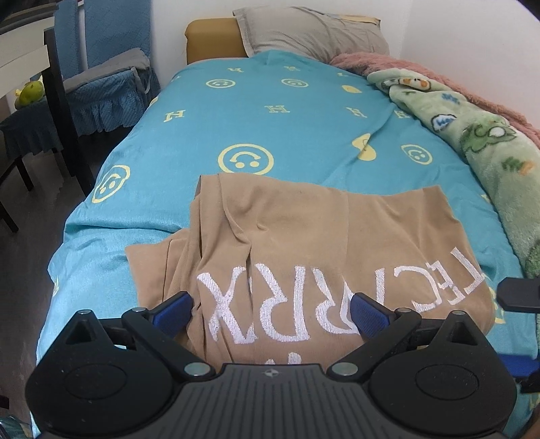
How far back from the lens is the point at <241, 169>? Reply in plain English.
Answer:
The point at <241, 169> sits about 31.0 cm away.
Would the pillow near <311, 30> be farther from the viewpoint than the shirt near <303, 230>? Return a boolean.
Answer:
True
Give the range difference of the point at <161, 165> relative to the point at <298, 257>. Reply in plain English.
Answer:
16.0 cm farther.
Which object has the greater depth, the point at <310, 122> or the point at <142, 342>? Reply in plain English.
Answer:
The more distant is the point at <310, 122>.
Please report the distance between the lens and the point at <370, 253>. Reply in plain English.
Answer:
17.2 cm, roughly.
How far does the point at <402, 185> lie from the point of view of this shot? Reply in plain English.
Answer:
34.1 cm.
